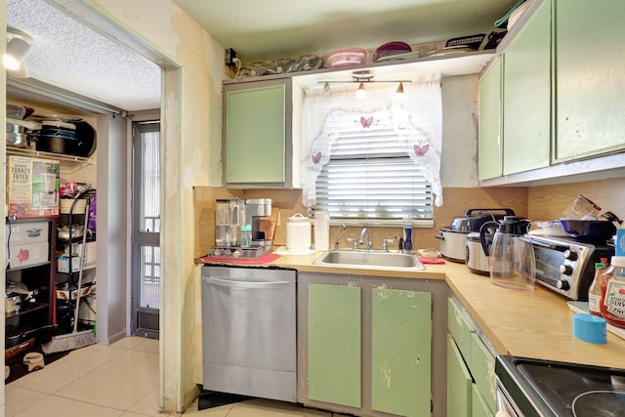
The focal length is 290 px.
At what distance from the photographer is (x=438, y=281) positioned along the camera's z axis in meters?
1.57

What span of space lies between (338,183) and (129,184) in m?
2.15

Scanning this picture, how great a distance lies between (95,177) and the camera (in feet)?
9.45

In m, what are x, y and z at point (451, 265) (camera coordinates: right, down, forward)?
(0.86, 0.35, 1.75)

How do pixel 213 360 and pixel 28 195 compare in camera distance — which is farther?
pixel 28 195

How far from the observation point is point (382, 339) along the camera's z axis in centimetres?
164

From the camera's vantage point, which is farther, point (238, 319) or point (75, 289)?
point (75, 289)

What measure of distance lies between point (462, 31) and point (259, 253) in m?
2.15

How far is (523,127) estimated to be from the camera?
132 centimetres

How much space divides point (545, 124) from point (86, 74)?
9.58ft

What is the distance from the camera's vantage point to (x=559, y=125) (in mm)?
1065

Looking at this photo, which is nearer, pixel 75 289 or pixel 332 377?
pixel 332 377

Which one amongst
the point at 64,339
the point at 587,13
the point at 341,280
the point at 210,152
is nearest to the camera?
the point at 587,13

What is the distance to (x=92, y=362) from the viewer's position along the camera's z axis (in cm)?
240

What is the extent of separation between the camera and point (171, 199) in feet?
6.15

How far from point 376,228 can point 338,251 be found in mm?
366

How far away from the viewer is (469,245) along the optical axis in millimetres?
1571

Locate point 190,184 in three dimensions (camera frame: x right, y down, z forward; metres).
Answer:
(-0.83, -0.17, 1.95)

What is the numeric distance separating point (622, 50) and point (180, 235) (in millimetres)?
2114

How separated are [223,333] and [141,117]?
231 centimetres

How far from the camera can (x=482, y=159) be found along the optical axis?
1.93 metres

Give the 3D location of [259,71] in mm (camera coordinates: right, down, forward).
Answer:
(-426, -1095, 2285)

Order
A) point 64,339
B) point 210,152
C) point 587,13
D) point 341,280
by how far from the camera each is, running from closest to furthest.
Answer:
point 587,13 < point 341,280 < point 210,152 < point 64,339
